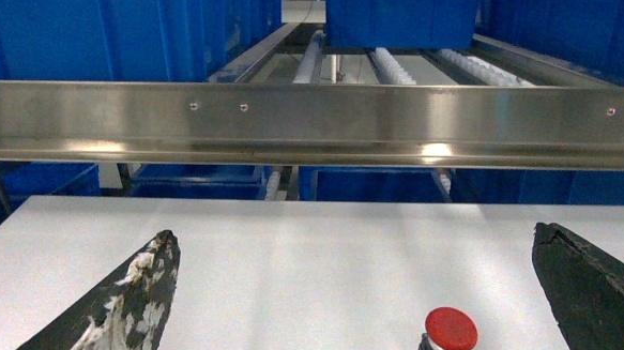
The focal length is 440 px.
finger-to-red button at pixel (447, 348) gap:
25.4 cm
